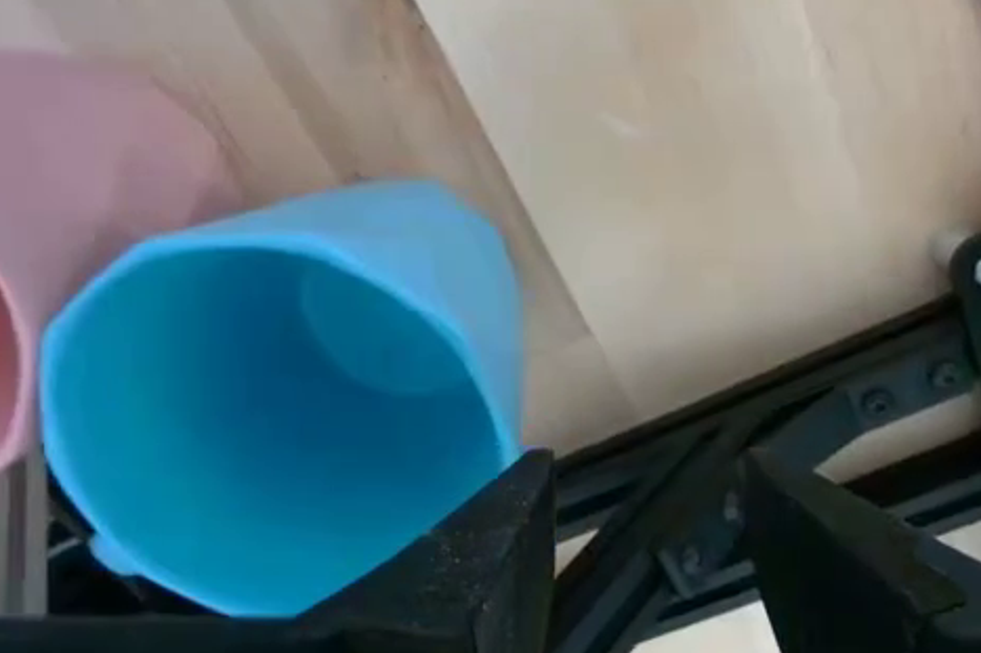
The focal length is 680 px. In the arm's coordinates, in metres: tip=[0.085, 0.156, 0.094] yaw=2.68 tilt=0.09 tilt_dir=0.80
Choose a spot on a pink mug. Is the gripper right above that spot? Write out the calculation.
Pink mug: at (74, 162)
Going straight down, the gripper lands at: (637, 266)
Offset right in the picture ≈ -0.119 m
Offset up in the picture ≈ 0.040 m
Picture right, in the arm's axes = (cos(yaw), sin(yaw)) = (cos(2.68), sin(2.68)) = (-0.895, 0.445)
Picture up, in the arm's axes = (-sin(yaw), cos(yaw)) = (-0.445, -0.895)
Move = offset right · picture right + offset up · picture up = -0.119 · (-0.895, 0.445) + 0.040 · (-0.445, -0.895) = (0.089, -0.089) m
New position = tip + move = (0.085, 0.156) + (0.089, -0.089) = (0.174, 0.067) m
Distance to move = √(0.089² + (-0.089)²) = 0.126 m
Lined up (within 0.02 m)? 0.126 ≥ 0.02, so no
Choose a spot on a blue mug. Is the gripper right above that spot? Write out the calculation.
Blue mug: at (284, 362)
Going straight down, the gripper lands at: (637, 266)
Offset right in the picture ≈ -0.106 m
Offset up in the picture ≈ -0.026 m
Picture right, in the arm's axes = (cos(yaw), sin(yaw)) = (cos(2.68), sin(2.68)) = (-0.895, 0.445)
Picture up, in the arm's axes = (-sin(yaw), cos(yaw)) = (-0.445, -0.895)
Move = offset right · picture right + offset up · picture up = -0.106 · (-0.895, 0.445) + (-0.026) · (-0.445, -0.895) = (0.106, -0.024) m
New position = tip + move = (0.085, 0.156) + (0.106, -0.024) = (0.191, 0.132) m
Distance to move = √(0.106² + (-0.024)²) = 0.109 m
Lined up (within 0.02 m)? 0.109 ≥ 0.02, so no
